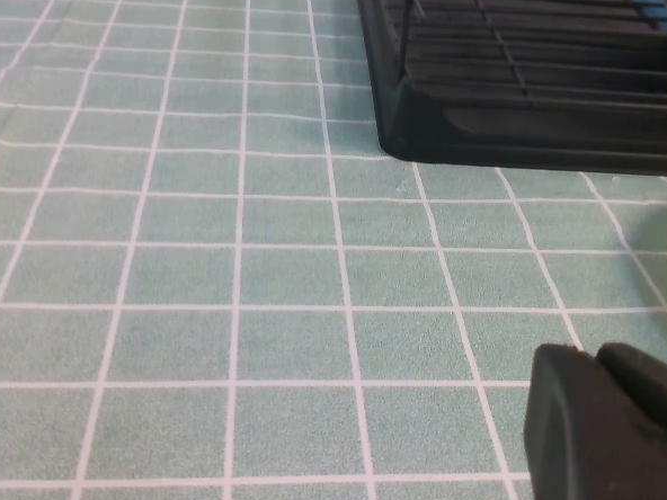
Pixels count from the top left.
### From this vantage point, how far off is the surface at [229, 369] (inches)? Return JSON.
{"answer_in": 11.1}

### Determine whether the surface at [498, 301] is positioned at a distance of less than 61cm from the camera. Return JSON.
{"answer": true}

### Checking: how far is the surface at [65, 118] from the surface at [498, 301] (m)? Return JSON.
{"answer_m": 0.287}

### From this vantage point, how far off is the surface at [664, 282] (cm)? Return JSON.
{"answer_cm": 33.3}

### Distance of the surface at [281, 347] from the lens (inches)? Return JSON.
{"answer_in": 11.5}

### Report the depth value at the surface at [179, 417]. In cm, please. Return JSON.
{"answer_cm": 26.4}

